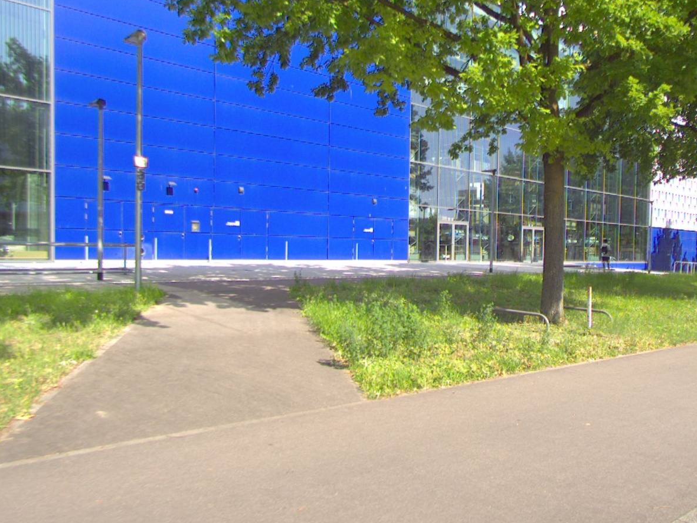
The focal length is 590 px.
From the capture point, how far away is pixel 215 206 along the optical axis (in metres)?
24.1

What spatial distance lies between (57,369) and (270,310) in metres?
4.62

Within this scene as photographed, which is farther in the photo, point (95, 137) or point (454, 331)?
point (95, 137)

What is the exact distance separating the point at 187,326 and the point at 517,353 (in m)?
4.58

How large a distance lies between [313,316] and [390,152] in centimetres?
2193

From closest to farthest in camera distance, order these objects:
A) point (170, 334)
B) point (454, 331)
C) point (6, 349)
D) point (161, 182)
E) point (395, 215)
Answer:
1. point (6, 349)
2. point (170, 334)
3. point (454, 331)
4. point (161, 182)
5. point (395, 215)

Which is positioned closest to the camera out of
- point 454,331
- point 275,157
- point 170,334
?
point 170,334

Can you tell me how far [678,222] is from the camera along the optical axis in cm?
5189

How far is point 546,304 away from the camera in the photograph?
38.1 feet

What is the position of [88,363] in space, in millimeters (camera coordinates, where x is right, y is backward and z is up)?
(-2678, -6240, -1018)

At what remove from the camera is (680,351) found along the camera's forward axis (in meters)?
8.65

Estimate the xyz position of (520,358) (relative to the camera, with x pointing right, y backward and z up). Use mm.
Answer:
(2173, -7257, -1183)

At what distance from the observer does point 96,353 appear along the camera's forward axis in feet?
21.4

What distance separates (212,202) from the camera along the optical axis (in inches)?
945

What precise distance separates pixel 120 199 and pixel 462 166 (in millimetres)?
18970

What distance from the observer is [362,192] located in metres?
28.8

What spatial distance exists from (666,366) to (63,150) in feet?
64.8

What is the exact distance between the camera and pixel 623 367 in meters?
7.32

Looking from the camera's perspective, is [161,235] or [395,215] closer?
[161,235]

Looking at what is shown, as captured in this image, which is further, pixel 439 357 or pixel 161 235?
pixel 161 235

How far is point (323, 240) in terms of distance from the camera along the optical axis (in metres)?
27.4

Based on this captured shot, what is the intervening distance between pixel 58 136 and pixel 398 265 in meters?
13.6

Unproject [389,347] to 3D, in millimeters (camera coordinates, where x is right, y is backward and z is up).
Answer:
(513, -7264, -1033)
